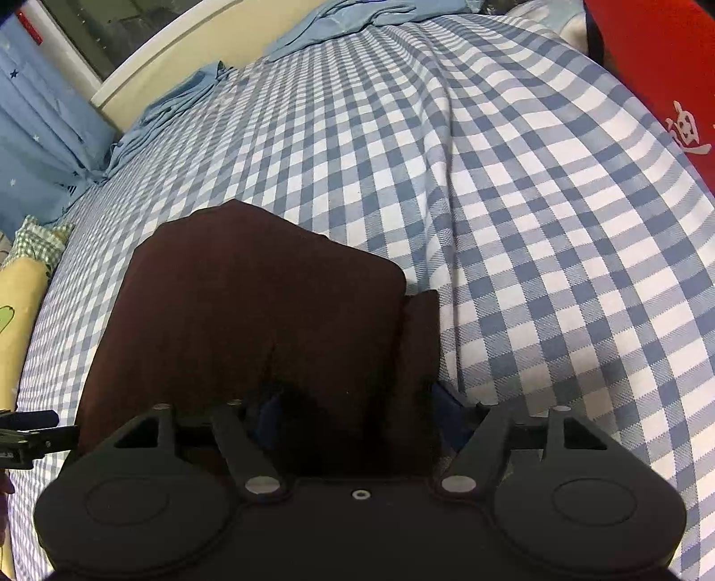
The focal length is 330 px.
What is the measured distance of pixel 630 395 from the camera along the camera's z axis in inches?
5.00

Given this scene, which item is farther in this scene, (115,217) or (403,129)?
(115,217)

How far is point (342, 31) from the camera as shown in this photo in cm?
60.5

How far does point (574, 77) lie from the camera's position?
22.8 cm

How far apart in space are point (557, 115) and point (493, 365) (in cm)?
24.5

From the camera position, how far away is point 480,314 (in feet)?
0.601

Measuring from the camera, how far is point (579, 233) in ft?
0.592

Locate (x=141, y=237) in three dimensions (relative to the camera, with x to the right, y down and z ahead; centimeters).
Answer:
(-33.7, -10.7, 42.2)

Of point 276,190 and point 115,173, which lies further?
point 115,173

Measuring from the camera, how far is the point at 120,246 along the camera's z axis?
45.0 centimetres

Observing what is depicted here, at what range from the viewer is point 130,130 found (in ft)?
2.773

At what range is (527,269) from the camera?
18.4 cm

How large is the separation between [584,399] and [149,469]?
0.179m

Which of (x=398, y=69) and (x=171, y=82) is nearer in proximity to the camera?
(x=398, y=69)

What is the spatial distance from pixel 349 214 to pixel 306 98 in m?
0.311

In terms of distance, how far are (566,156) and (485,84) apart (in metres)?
0.158

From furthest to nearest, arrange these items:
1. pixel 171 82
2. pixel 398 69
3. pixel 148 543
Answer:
pixel 171 82 > pixel 398 69 > pixel 148 543

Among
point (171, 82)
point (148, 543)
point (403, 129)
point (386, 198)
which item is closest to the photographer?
point (148, 543)

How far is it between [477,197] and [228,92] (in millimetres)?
782

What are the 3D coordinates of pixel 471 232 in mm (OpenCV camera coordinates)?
(73, -51, 212)

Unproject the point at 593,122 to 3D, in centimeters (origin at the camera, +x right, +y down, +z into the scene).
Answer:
(20.2, -16.2, 20.6)

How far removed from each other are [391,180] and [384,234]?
0.061 meters

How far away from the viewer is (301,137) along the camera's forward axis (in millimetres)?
368
